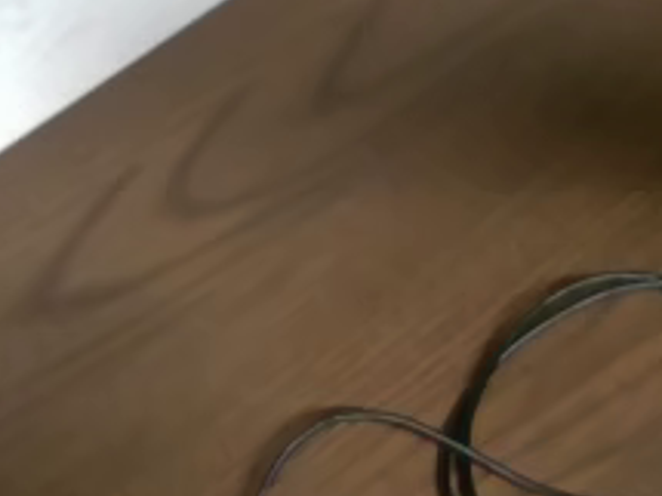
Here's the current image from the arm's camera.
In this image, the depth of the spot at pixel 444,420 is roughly 462 mm.
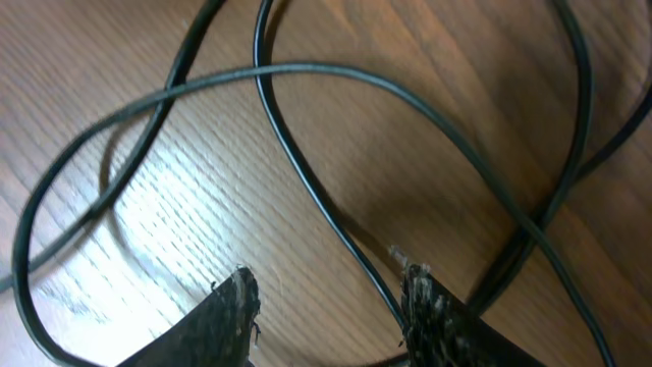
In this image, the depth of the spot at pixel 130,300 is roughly 156 mm.
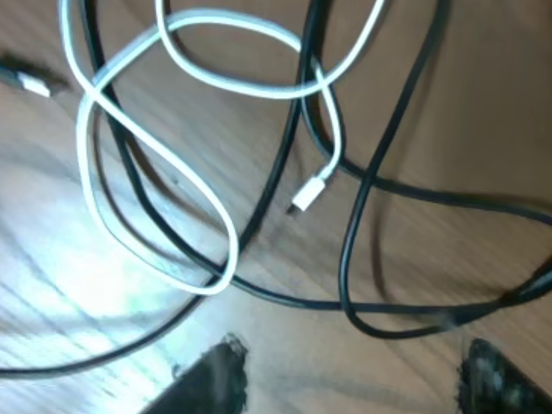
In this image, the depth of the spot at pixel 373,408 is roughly 263 mm.
